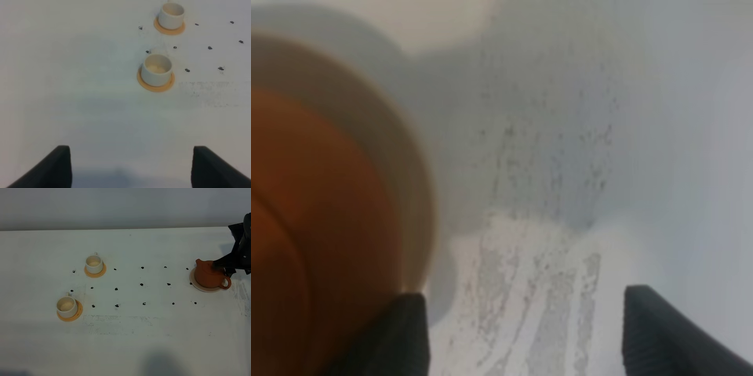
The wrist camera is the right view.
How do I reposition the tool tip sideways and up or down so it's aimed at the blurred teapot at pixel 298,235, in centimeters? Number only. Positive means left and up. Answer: (+4.9, +2.5)
